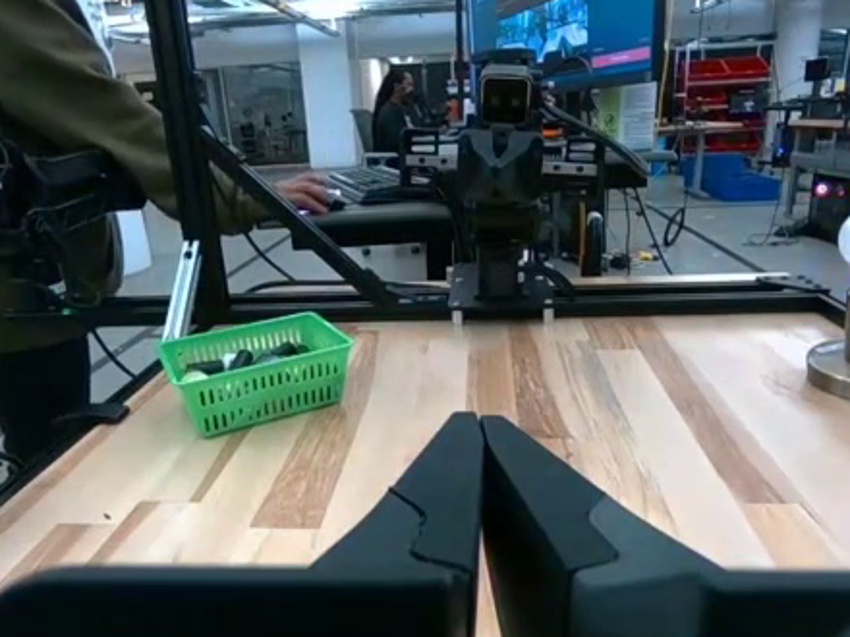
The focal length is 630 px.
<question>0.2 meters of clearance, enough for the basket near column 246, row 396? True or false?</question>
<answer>true</answer>
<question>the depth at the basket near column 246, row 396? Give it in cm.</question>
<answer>52.1 centimeters</answer>
